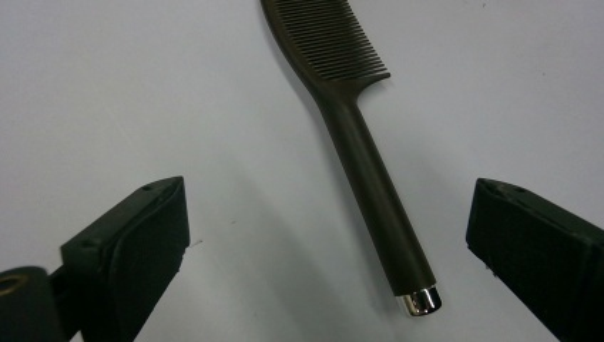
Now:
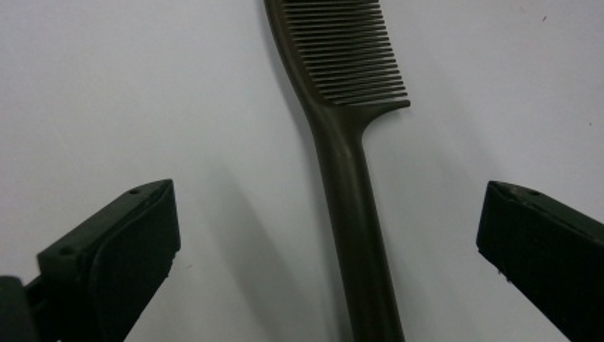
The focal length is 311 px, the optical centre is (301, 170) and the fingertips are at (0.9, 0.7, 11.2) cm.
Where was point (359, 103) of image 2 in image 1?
[349, 78]
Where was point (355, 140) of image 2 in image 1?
[351, 102]
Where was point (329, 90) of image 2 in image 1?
[324, 70]
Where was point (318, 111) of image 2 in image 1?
[318, 86]
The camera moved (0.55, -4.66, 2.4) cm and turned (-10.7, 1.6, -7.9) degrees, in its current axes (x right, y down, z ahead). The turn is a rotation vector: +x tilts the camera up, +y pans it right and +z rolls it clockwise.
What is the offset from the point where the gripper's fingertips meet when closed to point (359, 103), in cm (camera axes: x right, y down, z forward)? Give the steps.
Same point in image 1: (349, 78)
Lens distortion: small
Corrected for the turn = (349, 78) rotated by (10.7, -1.6, 7.9) degrees = (361, 19)
Shift in y = 19 - 103 = -84 px
Pixels from centre = 19 - 170 = -151 px
Depth = (focal length * move down - pixels from centre * move ahead) / shift = (311 * (-4.66) - (-151) * 2.4) / (-84) = (-1449.26 - (-362.4)) / (-84) = -1086.86 / (-84) = 12.9 cm
Right of the camera = (x - centre x) * depth / focal length = (359 - 301) * 12.9 / 311 = 2.4 cm
Down from the camera = (y - centre y) * depth / focal length = (103 - 170) * 12.9 / 311 = -2.8 cm
From the fingertips = (right, down, depth) - fingertips = (2.4, -2.8, 12.9) - (0.9, 0.7, 11.2) = (1.5, -3.5, 1.7) cm
Is that point where the fingertips would close? no
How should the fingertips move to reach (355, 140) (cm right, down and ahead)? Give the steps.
Same point in image 1: (351, 102)
Lens distortion: small
Corrected for the turn = (351, 102) rotated by (10.7, -1.6, 7.9) degrees = (358, 46)
Shift in y = 46 - 140 = -94 px
Pixels from centre = 46 - 170 = -124 px
Depth = (focal length * move down - pixels from centre * move ahead) / shift = (311 * (-4.66) - (-124) * 2.4) / (-94) = (-1449.26 - (-297.6)) / (-94) = -1151.66 / (-94) = 12.3 cm
Right of the camera = (x - centre x) * depth / focal length = (355 - 301) * 12.3 / 311 = 2.1 cm
Down from the camera = (y - centre y) * depth / focal length = (140 - 170) * 12.3 / 311 = -1.2 cm
From the fingertips = (right, down, depth) - fingertips = (2.1, -1.2, 12.3) - (0.9, 0.7, 11.2) = (1.2, -1.9, 1.1) cm
Is that point where the fingertips would close? maybe
